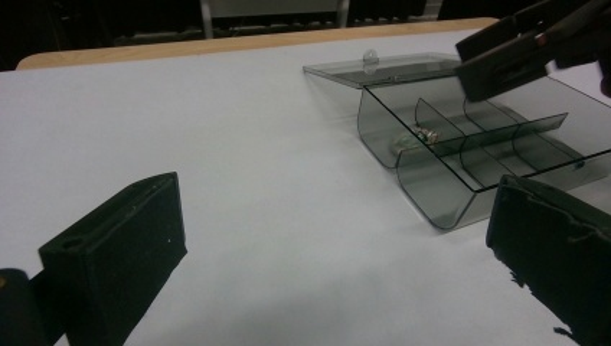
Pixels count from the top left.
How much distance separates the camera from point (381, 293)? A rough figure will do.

17 cm

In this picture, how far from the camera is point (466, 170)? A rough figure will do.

24 cm

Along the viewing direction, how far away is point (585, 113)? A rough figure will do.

26 cm

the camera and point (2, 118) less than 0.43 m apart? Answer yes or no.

yes

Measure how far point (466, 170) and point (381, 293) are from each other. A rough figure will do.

13 cm

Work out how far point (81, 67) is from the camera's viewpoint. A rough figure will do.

33 cm

